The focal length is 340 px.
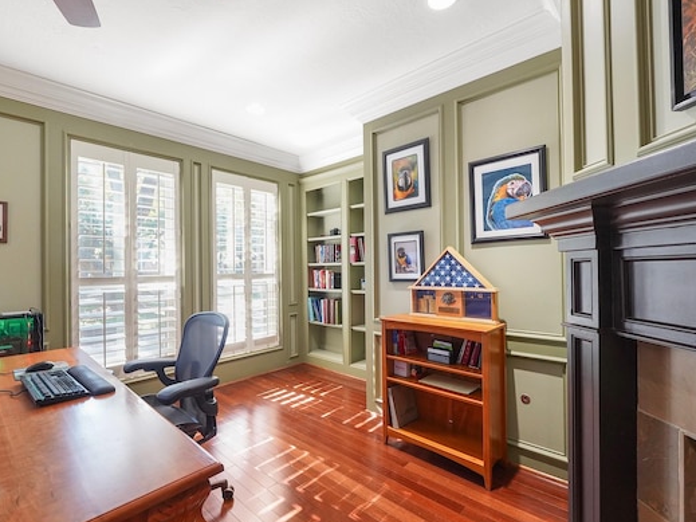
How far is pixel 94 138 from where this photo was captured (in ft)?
9.31

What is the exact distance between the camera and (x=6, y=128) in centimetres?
245

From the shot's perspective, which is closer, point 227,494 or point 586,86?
point 586,86

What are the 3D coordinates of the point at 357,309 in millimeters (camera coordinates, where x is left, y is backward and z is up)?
(-104, -3996, -576)

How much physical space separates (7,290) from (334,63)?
9.54 ft

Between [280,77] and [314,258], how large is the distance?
237 centimetres

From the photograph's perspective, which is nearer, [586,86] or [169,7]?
[586,86]

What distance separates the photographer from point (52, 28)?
1.99 metres

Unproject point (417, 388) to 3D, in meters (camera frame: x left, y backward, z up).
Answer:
(-0.48, -2.31, -0.88)

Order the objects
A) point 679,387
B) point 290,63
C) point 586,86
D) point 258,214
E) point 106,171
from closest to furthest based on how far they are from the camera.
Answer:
point 679,387
point 586,86
point 290,63
point 106,171
point 258,214

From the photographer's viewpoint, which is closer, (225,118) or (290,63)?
(290,63)

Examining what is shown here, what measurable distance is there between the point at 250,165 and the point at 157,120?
1.04 meters

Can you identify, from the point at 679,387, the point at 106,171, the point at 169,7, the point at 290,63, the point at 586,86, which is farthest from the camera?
the point at 106,171

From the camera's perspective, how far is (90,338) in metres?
2.79

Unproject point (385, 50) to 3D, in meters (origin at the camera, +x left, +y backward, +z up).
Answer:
(-0.25, -2.25, 1.41)

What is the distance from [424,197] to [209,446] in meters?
2.44

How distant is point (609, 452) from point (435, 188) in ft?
6.08

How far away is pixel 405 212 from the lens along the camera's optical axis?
8.87 ft

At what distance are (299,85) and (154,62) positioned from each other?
1023 millimetres

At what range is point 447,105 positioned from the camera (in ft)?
8.05

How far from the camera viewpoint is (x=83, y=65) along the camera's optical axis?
236 centimetres

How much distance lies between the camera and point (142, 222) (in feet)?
10.1

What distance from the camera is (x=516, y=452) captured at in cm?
215
